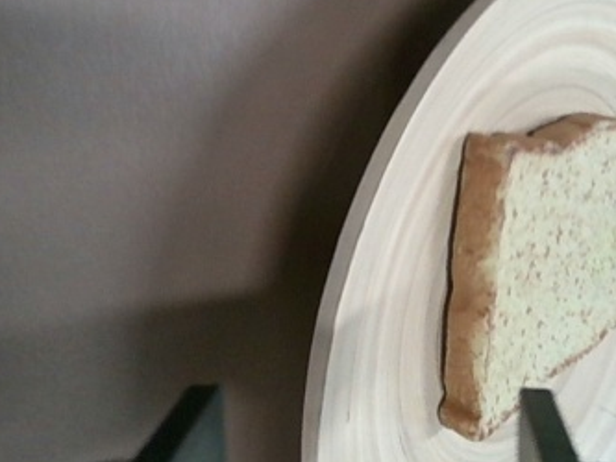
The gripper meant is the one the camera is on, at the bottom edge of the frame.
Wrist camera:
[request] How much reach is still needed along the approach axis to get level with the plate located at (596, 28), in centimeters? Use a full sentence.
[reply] Moving straight along its axis, the tool tip reaches the level of the plate located at (596, 28) after 13.7 centimeters.
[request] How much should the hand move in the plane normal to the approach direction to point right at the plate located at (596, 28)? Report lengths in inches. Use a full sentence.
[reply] To center the plate located at (596, 28) on the tool axis, the gripper moves 3.3 inches to the right and 4.4 inches up.
